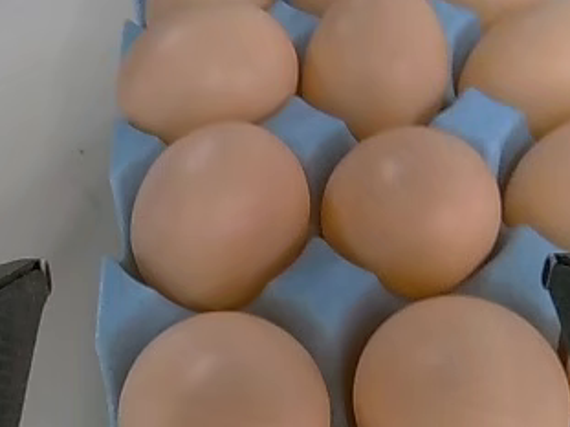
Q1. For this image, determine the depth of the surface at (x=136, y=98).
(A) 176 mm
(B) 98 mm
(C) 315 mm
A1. (A)

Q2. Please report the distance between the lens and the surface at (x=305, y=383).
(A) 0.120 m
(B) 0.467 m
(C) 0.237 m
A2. (A)

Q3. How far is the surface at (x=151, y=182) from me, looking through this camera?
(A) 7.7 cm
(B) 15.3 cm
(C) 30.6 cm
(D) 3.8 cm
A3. (B)

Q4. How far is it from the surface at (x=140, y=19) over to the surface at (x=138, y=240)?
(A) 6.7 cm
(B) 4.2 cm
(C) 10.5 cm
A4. (C)

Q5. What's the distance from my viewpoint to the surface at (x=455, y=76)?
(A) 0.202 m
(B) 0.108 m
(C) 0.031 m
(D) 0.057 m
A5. (A)

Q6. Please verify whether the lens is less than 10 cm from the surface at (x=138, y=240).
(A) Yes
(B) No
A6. (B)

